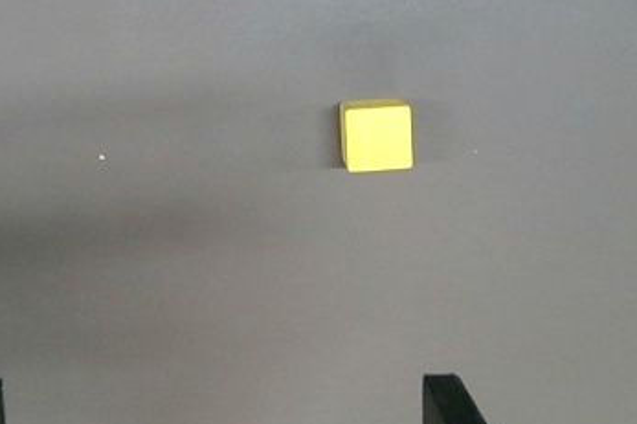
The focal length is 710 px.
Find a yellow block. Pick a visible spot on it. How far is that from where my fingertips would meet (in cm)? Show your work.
Where the fingertips would meet: at (214, 390), depth ~ 16.4 cm
Yellow block: at (373, 127), depth ~ 54.3 cm
Ahead = object depth - fingertip depth = 54.3 - 16.4 = 37.9 cm
Right of the fingertips ~ 9.6 cm
Down from the fingertips ~ -6.3 cm
Distance = sqrt(ahead**2 + right**2 + down**2) = sqrt(37.9**2 + 9.6**2 + (-6.3)**2) = 39.6 cm
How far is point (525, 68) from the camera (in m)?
0.577
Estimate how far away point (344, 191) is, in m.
0.599
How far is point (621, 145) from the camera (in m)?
0.587
